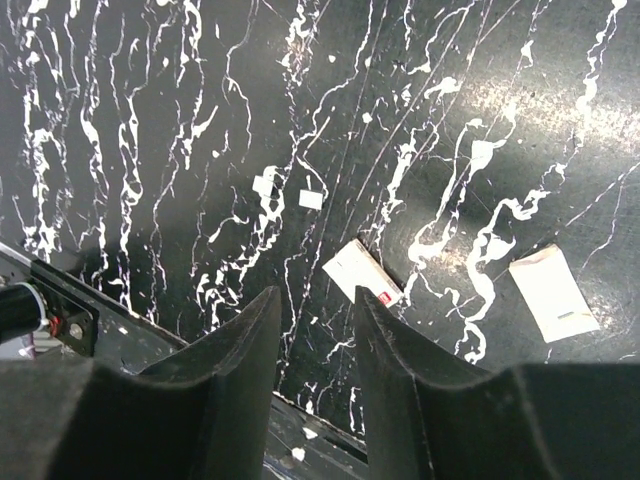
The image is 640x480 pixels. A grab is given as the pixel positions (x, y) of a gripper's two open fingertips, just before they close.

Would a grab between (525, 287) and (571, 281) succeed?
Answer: No

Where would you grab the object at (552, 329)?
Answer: [[510, 304], [595, 275]]

